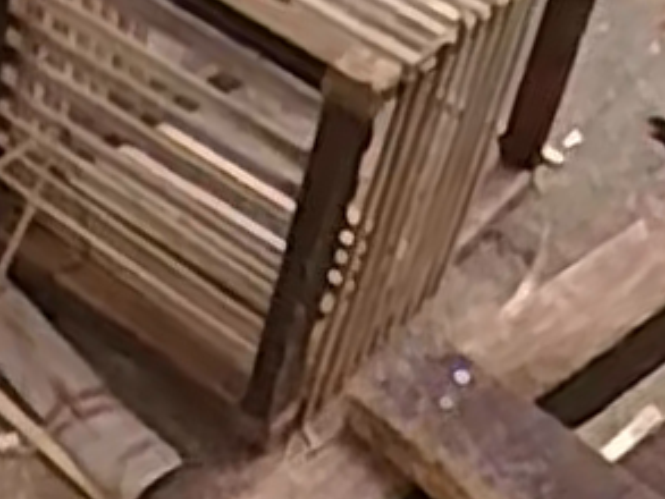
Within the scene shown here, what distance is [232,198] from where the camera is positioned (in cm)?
117.0

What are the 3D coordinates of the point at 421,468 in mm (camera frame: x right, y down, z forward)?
(33, 83, 651)

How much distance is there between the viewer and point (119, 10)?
3.813 feet

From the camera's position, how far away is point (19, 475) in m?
1.06

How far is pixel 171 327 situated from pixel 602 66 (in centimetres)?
55.4

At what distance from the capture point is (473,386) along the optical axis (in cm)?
67.4

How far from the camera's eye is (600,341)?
0.73m

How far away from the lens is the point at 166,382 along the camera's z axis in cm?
112.6

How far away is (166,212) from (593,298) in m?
0.49

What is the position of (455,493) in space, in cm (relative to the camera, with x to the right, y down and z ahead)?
(4.5, 9.1, 64.1)

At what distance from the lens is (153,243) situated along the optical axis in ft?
3.80

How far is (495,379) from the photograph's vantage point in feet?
2.25

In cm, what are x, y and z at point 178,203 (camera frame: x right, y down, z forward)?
(-10.8, -3.2, 117.1)

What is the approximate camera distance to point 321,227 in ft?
3.36

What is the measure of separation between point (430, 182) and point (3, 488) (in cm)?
34.1

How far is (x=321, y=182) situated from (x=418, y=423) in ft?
1.16

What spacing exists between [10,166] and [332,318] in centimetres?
25.1
